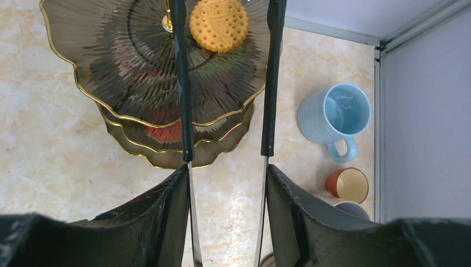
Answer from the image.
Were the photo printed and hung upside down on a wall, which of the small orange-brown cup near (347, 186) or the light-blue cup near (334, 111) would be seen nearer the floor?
the light-blue cup

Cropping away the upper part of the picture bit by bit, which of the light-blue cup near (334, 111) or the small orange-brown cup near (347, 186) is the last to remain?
the small orange-brown cup

